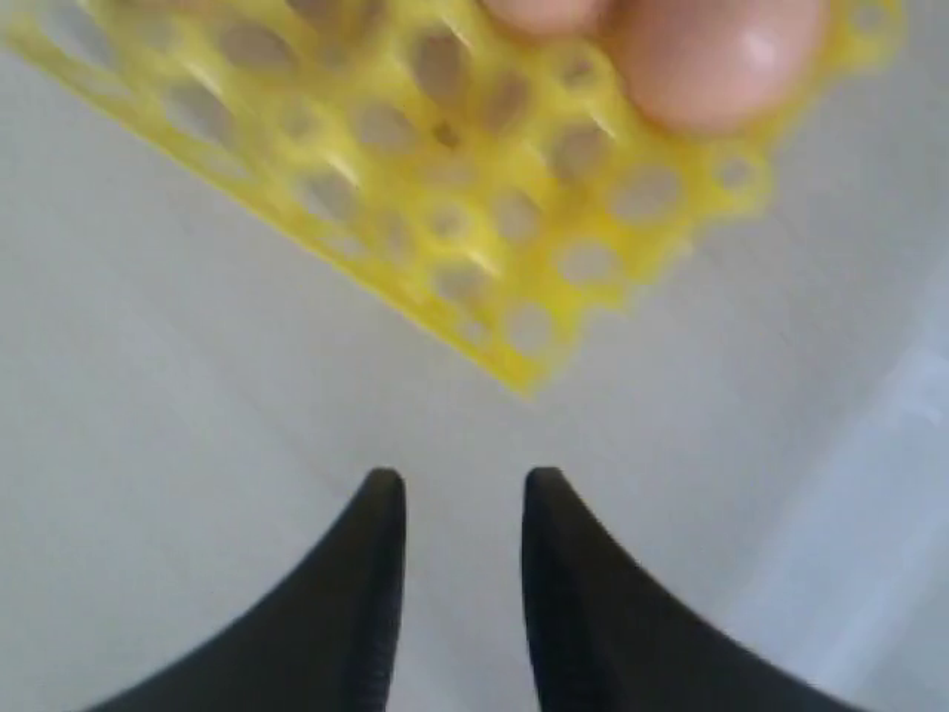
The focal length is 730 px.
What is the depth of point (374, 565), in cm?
8.6
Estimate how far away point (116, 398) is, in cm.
22.7
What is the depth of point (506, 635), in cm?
22.4
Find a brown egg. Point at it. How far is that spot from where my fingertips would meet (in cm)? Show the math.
Where the fingertips would meet: at (468, 519), depth ≈ 12.0 cm
Brown egg: at (706, 66), depth ≈ 16.0 cm
Forward = object depth - fingertip depth = 16.0 - 12.0 = 4.0 cm
Right of the fingertips ≈ 5.1 cm
Down from the fingertips ≈ -8.8 cm
Straight-line distance = √(forward² + right² + down²) = √(4.0² + 5.1² + (-8.8)²) = 10.9 cm
